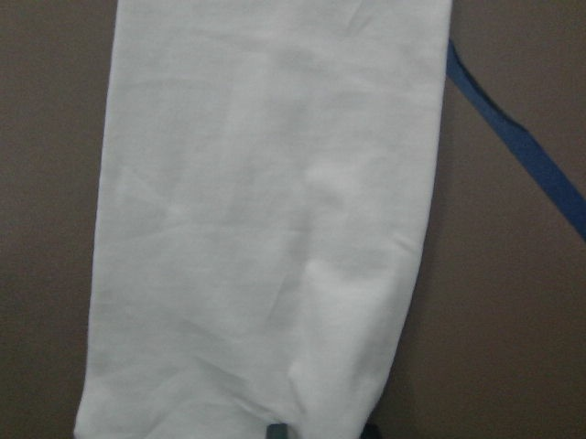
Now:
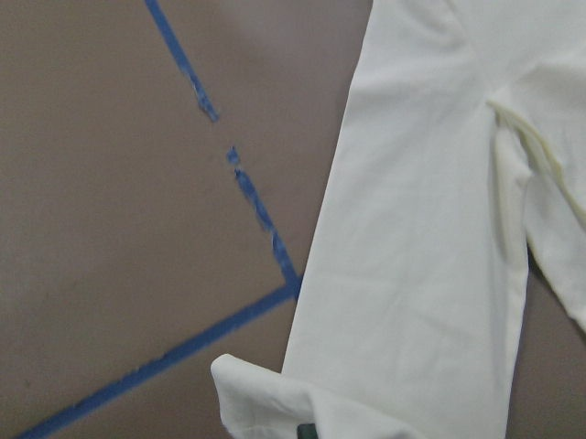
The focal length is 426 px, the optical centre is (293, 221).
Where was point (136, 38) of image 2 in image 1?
out of view
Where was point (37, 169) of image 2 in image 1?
out of view
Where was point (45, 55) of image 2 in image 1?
out of view
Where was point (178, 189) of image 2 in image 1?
out of view
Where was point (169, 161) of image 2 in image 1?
out of view
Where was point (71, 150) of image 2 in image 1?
out of view
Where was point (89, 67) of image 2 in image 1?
out of view
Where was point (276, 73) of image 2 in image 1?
out of view
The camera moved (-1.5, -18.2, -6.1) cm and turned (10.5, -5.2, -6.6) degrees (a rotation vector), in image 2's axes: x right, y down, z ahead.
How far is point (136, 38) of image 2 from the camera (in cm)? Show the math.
Same point in image 1: out of view, so can't triangulate
Depth by eye ≈ 35.0 cm
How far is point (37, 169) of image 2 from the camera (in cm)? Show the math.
Same point in image 1: out of view, so can't triangulate
Depth by eye ≈ 32.5 cm
